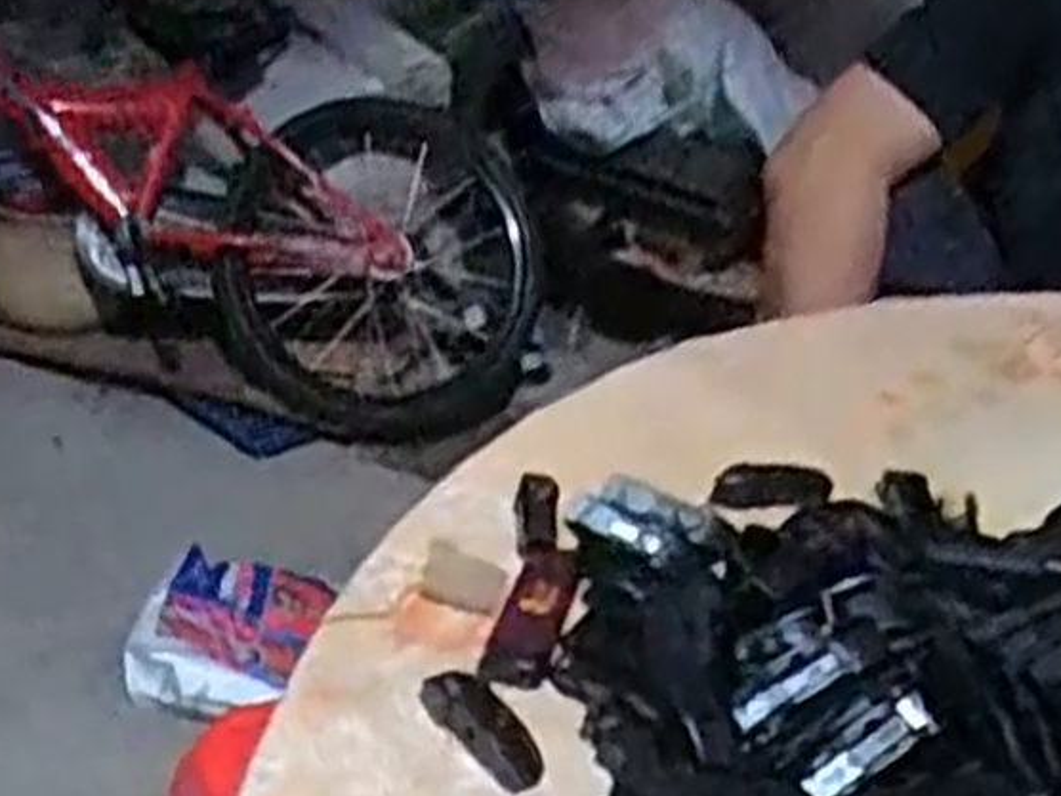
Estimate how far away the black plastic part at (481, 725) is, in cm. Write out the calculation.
Edge pixels: (427, 678), (538, 785)
Real size ≈ 5.0 cm
Size in pixels = √((538 - 427)² + (785 - 678)²) = 154 px
Focal length ≈ 1480 px
Depth = focal length · real size / size in pixels = 1480 · 5.0 / 154 = 48.1 cm
